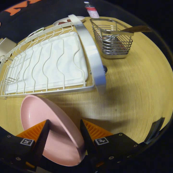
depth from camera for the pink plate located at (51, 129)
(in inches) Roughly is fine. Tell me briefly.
Maybe 5 in.
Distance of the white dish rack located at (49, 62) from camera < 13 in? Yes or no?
Yes
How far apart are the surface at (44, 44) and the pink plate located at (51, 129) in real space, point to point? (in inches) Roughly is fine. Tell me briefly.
13 in
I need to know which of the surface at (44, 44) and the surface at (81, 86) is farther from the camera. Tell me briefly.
Looks like the surface at (44, 44).
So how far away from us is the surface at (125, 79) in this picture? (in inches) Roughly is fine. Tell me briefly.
Maybe 6 in.
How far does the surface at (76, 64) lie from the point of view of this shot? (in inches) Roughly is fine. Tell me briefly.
Somewhere near 7 in.
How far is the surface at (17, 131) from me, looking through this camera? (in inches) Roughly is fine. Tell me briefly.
Maybe 6 in.
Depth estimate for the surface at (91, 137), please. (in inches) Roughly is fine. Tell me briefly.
About 3 in from the camera.
